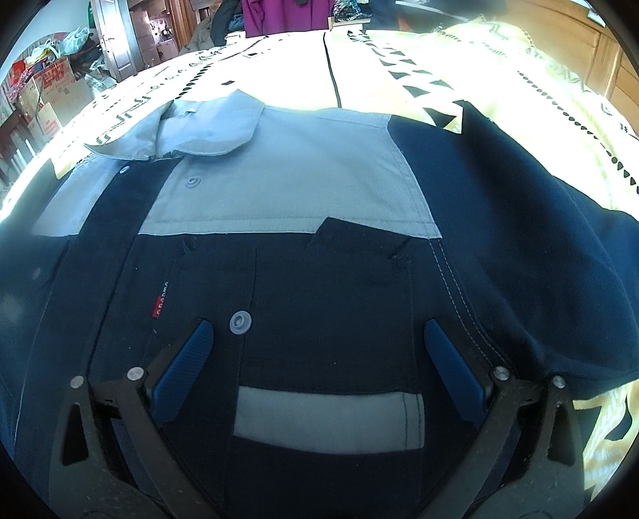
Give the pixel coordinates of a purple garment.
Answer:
(288, 15)

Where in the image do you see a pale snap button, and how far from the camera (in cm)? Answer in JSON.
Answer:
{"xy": [240, 322], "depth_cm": 11.2}

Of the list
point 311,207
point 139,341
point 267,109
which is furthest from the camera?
point 267,109

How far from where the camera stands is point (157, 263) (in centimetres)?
13.0

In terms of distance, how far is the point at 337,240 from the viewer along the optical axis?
0.14 m

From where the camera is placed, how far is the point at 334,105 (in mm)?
231

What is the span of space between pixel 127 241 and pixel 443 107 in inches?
13.07

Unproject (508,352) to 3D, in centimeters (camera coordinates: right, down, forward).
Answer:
(10.4, 5.0, 9.6)

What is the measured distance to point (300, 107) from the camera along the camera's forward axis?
0.23 meters

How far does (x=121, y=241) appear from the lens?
0.14 m

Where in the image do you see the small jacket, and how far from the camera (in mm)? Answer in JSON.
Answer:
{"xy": [303, 191], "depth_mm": 157}

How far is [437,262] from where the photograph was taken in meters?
0.13

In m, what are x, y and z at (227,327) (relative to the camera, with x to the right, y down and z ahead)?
(-0.043, 0.032, 0.111)

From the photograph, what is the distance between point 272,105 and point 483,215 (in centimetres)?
24.6

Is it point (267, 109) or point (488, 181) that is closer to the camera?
point (488, 181)

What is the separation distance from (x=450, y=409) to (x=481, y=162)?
0.592 ft

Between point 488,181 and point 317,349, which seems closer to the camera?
point 317,349

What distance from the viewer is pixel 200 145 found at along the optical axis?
18.1 cm

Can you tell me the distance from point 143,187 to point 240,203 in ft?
0.34

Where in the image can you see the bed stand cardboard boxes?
[55, 88]

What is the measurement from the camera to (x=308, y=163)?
0.568 feet
